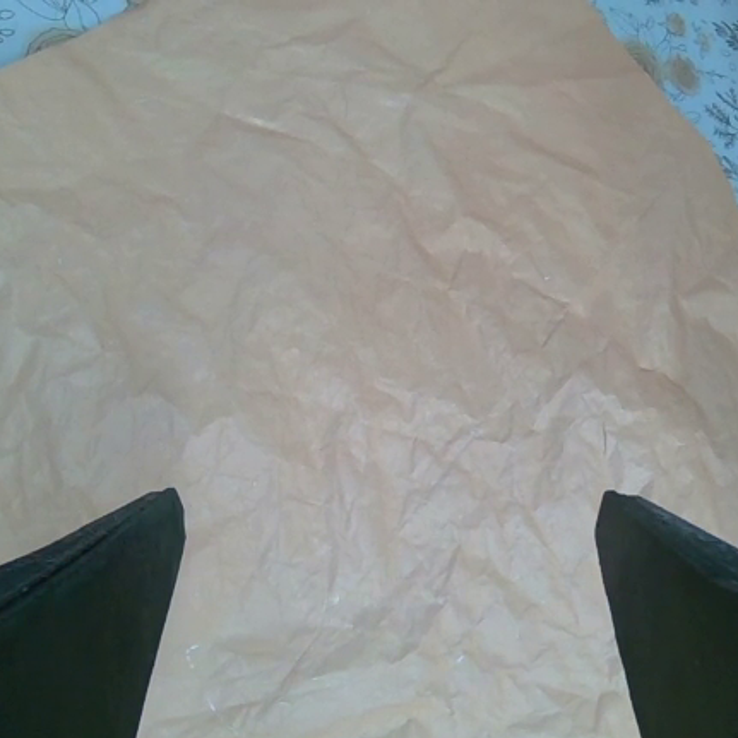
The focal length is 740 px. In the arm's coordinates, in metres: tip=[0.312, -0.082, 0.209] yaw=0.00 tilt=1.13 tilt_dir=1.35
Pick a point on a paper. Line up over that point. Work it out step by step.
Paper: pixel (314, 261)
Spot straight below the gripper: (204, 540)
Error right in the image ≈ 0.044 m
Error up in the image ≈ 0.136 m
Image right, in the arm's axes = (cos(yaw), sin(yaw)) = (cos(0.00), sin(0.00)) = (1.000, 0.000)
Image up, in the arm's axes = (-sin(yaw), cos(yaw)) = (0.000, 1.000)
Move = error right × image right + error up × image up = 0.044 × (1.000, 0.000) + 0.136 × (0.000, 1.000) = (0.044, 0.136) m
Goal = tip + move = (0.312, -0.082) + (0.044, 0.136) = (0.356, 0.054) m
Distance to move = √(0.044² + 0.136²) = 0.143 m
Lined up before the move (within 0.02 m)? 0.143 ≥ 0.02, so no
